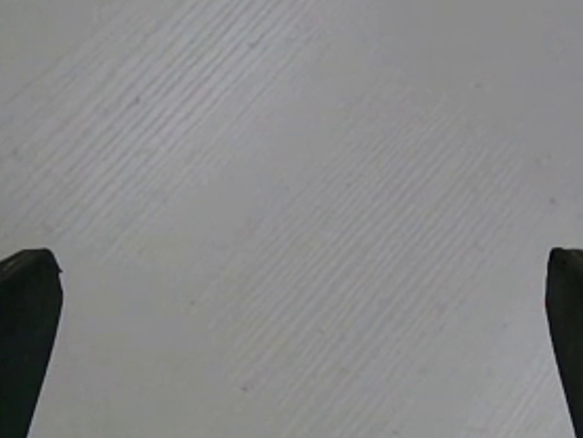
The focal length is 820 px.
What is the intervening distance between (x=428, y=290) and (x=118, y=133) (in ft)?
0.489

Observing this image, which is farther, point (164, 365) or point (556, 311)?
point (164, 365)

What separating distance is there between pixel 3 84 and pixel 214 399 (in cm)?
15.5

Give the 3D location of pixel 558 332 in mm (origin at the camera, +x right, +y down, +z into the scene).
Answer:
(47, 20, 142)

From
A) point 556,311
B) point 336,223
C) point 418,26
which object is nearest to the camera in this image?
point 556,311

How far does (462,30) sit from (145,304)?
19.3cm

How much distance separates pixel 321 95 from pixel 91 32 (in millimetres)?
103

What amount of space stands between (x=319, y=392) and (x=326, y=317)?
0.031m

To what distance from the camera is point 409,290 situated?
0.357 metres

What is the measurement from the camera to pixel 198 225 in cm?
34.6

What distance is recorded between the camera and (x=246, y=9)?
1.201 feet

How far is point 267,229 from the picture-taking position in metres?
0.350

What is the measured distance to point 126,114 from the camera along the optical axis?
1.142ft

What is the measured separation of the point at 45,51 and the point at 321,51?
12.0cm

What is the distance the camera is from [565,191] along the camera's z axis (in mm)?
379

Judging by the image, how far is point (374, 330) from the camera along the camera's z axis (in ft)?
1.154

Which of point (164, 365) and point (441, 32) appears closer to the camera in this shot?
point (164, 365)

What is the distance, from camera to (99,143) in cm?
34.4

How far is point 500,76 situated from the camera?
384 millimetres

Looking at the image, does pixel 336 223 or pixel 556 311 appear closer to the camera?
pixel 556 311

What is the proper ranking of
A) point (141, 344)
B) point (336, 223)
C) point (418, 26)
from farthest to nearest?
point (418, 26) > point (336, 223) > point (141, 344)

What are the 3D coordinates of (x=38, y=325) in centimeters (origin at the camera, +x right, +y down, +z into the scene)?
(-4.4, 1.8, 14.5)

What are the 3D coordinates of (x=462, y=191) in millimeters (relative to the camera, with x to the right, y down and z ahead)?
(78, -13, 370)
